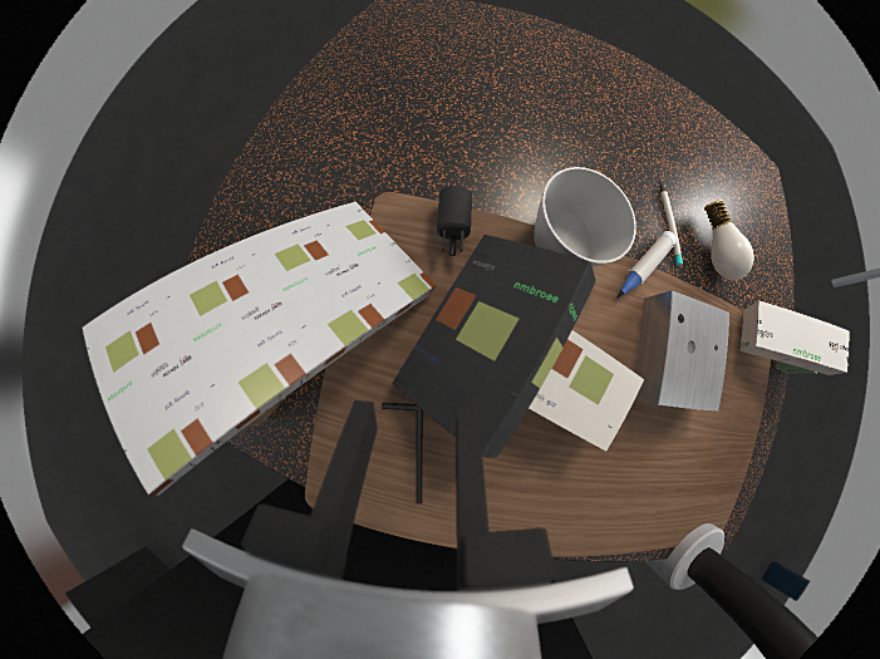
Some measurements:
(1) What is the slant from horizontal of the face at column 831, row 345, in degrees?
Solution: 28°
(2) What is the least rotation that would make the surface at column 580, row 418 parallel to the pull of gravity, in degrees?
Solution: 90°
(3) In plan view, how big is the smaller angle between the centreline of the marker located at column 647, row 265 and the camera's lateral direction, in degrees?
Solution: 40°
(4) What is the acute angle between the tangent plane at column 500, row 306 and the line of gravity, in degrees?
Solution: 51°
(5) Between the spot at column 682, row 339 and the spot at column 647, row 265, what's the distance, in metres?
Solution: 0.068 meters
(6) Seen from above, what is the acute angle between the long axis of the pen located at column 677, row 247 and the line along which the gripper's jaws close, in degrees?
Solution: 87°
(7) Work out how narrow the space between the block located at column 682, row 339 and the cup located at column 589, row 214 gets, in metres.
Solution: 0.055 meters
